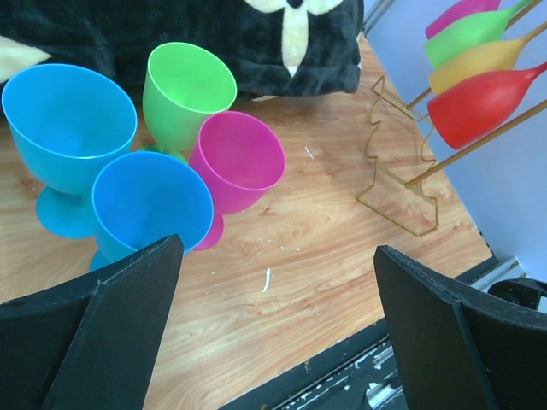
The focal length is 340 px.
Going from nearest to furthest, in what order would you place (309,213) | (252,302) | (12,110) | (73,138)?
(12,110) < (73,138) < (252,302) < (309,213)

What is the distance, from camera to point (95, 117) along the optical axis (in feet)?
0.948

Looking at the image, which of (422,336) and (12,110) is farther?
(12,110)

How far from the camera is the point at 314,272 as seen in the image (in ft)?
1.567

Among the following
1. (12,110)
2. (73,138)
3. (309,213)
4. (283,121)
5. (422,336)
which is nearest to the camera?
(422,336)

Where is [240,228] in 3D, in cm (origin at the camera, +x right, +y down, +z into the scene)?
(-5.2, 2.8, 45.3)

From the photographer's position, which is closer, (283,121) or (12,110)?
(12,110)

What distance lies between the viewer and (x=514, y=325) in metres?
0.062

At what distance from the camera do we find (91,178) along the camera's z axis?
25.0 centimetres

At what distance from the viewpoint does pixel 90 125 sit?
11.65 inches

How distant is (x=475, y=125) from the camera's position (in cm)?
42.2

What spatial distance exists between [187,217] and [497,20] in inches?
21.23

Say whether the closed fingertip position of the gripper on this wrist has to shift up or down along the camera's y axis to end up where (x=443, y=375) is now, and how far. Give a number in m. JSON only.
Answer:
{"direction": "down", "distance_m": 0.026}

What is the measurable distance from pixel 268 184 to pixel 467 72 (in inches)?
13.92

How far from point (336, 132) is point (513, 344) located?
2.012ft

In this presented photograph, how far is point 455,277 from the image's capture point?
62.9cm

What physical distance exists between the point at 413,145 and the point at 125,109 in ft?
2.178

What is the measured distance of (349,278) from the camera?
0.504 meters

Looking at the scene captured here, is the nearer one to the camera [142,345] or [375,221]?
[142,345]

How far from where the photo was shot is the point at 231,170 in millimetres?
370

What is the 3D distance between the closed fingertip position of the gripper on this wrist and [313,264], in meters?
0.345

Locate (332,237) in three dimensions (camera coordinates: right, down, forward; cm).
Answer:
(8.5, 4.7, 52.4)

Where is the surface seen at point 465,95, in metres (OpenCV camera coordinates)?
(0.237, -0.143, 0.419)

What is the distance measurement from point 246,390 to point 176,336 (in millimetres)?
98

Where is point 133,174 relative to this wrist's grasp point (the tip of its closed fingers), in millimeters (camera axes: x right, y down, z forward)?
(-114, -45, 112)

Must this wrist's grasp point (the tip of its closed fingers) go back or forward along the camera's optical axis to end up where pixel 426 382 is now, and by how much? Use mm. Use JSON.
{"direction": "back", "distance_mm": 53}

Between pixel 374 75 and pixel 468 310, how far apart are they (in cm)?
84.7
